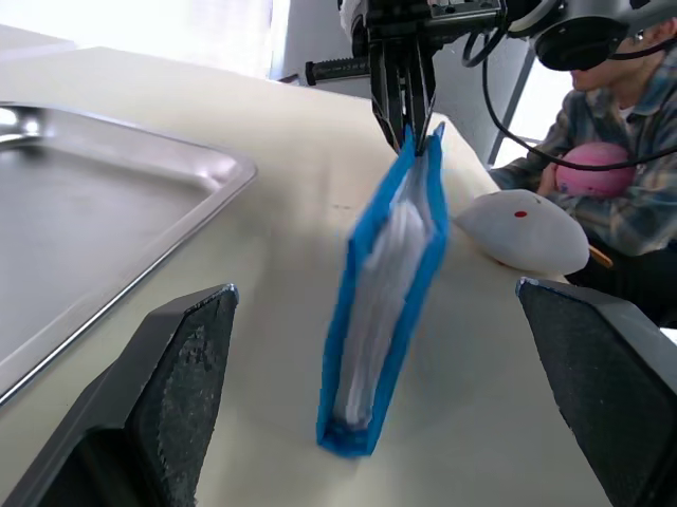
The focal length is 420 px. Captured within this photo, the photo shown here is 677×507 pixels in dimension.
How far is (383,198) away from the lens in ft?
0.490

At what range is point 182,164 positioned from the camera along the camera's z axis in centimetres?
30.6

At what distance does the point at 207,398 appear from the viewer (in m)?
0.081

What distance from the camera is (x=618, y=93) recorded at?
88.8 centimetres

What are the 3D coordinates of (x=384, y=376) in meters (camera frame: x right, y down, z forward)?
(0.014, 0.040, 0.135)

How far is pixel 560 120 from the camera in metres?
1.047

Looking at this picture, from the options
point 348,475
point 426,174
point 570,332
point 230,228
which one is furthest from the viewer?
point 230,228

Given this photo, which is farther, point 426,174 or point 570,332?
point 426,174

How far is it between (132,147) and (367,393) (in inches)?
10.69

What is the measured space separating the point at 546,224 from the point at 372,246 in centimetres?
16.3

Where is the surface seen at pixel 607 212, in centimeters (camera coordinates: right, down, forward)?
(55.4, -8.4, 85.4)

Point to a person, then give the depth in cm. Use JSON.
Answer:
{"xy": [642, 219], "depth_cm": 80.9}

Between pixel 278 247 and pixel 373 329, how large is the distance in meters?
0.129

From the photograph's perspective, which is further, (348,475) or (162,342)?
(348,475)

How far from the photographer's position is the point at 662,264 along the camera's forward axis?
0.843 m

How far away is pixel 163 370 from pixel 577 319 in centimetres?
7.4

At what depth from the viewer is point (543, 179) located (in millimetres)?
1010

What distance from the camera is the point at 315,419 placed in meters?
0.153
